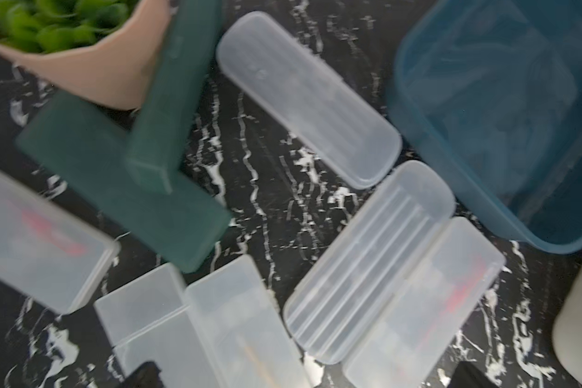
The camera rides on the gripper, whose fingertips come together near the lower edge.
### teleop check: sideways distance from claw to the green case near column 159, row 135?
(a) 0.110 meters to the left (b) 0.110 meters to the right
a

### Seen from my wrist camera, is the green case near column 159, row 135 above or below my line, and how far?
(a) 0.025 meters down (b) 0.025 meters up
b

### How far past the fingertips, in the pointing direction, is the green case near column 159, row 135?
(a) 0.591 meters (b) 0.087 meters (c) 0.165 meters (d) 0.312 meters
c

